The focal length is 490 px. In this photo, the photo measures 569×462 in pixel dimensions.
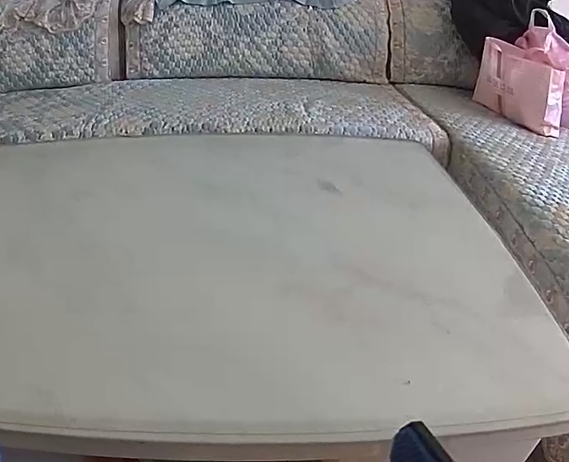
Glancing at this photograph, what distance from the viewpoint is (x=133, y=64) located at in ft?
5.288

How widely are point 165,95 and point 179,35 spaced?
30.9cm

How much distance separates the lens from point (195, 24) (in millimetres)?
1592

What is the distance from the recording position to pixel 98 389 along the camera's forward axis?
398 mm

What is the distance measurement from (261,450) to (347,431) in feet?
0.242

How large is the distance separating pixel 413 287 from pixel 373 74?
1.317 meters

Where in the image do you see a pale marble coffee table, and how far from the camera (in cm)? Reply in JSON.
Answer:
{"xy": [200, 271], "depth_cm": 56.2}

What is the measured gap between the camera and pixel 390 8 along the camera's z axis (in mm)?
1690

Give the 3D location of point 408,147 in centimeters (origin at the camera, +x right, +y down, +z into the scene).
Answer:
(25.4, -17.1, 97.1)

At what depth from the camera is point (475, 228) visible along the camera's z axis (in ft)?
2.316

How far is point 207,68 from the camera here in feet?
5.374

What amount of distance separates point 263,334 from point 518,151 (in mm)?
1037

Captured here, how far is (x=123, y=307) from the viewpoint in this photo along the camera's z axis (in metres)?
0.497

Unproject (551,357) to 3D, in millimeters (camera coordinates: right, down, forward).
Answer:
(300, 126, 473)

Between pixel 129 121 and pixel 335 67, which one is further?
pixel 335 67

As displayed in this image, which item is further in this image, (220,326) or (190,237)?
(190,237)

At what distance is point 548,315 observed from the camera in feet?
1.758

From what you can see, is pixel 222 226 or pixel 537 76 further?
pixel 537 76
